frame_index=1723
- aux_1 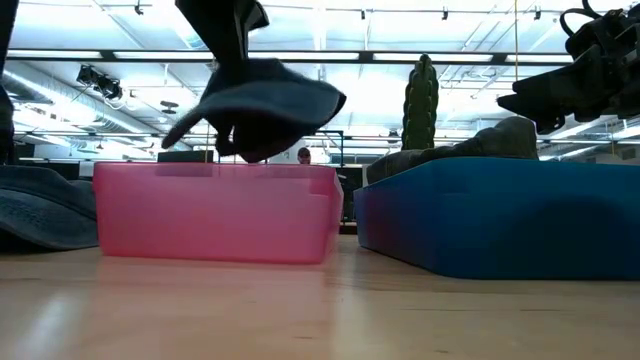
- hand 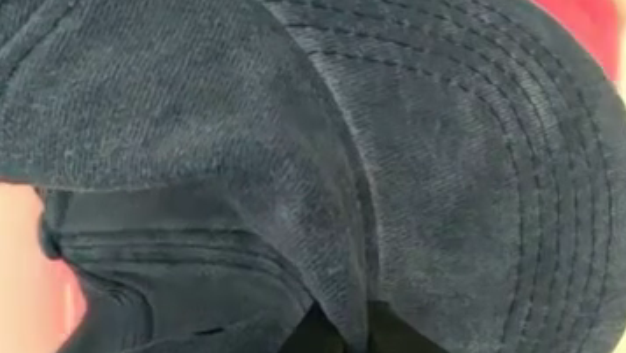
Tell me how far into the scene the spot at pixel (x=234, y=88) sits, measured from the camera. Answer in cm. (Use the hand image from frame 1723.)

Approximately 11 cm.

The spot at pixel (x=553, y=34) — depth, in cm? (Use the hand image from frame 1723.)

Roughly 12 cm from the viewpoint.

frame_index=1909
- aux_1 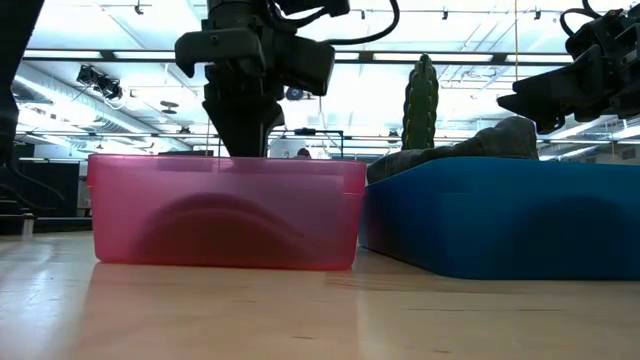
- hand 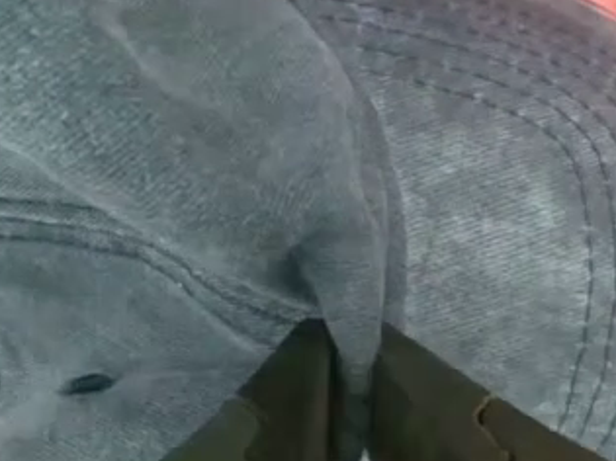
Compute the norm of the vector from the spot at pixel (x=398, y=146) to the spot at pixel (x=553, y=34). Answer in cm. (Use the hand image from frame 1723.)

The distance is about 4 cm.

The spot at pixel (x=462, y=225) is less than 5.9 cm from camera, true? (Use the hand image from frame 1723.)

No.

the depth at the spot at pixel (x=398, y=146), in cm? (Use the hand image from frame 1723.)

The depth is 12 cm.

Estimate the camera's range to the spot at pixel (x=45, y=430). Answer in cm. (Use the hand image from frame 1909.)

Estimated at 12 cm.

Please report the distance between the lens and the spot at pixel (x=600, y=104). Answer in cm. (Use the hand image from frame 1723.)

I'd say 13 cm.

